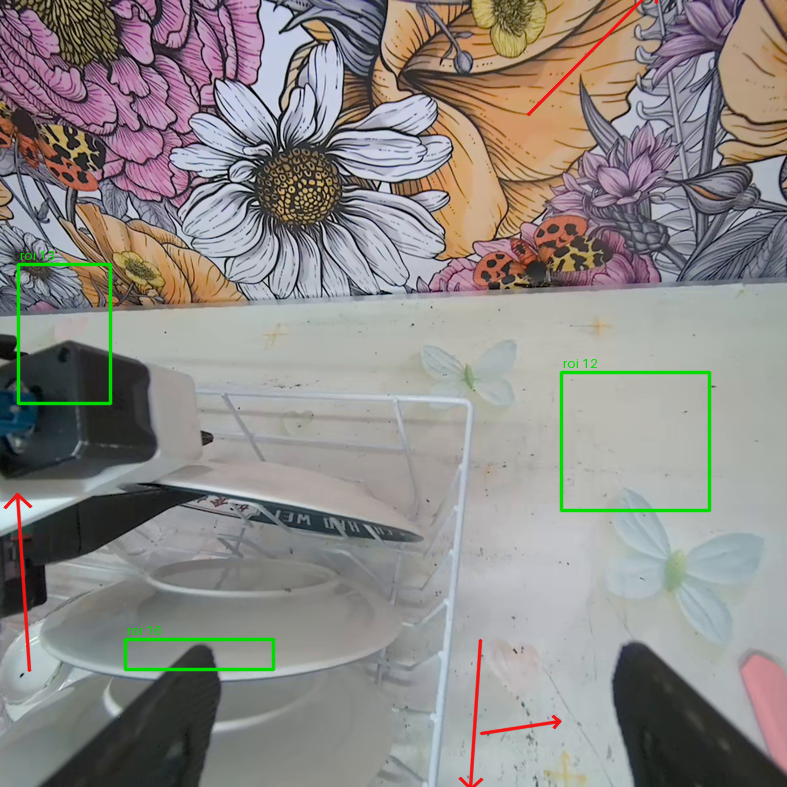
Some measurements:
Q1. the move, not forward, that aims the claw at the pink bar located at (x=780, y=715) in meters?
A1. 0.227m right, 0.187m down

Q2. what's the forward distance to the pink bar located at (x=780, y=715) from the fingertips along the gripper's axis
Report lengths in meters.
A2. About 0.100m

